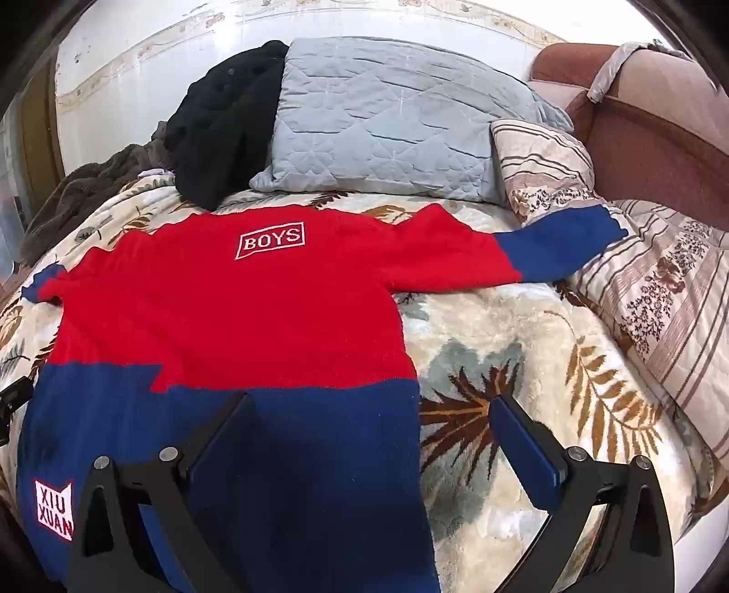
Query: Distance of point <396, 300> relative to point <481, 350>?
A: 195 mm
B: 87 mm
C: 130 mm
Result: B
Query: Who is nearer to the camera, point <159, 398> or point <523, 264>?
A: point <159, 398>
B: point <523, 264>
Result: A
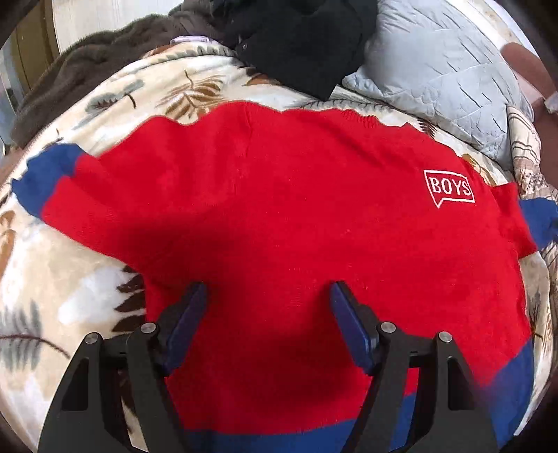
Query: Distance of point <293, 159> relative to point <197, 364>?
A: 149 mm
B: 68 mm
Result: A
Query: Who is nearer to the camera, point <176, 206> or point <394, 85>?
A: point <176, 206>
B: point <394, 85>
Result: A
